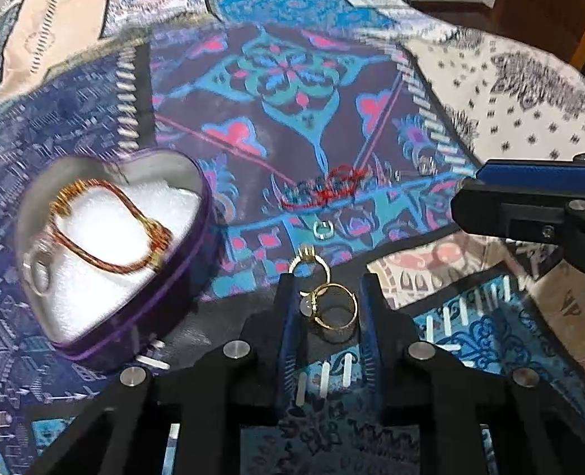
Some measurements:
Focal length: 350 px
Camera-to-point (310, 41) range?
a) 4.4 inches
b) 20.4 inches
c) 43.8 inches
d) 9.5 inches
d
Give me the depth of point (356, 404).
a) 9.7 inches
b) 6.9 inches
c) 4.9 inches
d) 13.7 inches
c
How far off is point (492, 406) from whoever took this picture?
a) 3.8 inches
b) 6.0 inches
c) 2.4 inches
c
Relative to the camera, is point (336, 446) nearer than point (557, 309)?
a) Yes
b) No
a
how far point (193, 209) from point (336, 446)
a) 1.7 inches
b) 2.7 inches
c) 4.4 inches
c
What depth would a depth sensor at the camera report for point (214, 224)?
a) 17.0 inches
b) 5.9 inches
c) 10.0 inches
d) 28.7 inches
b
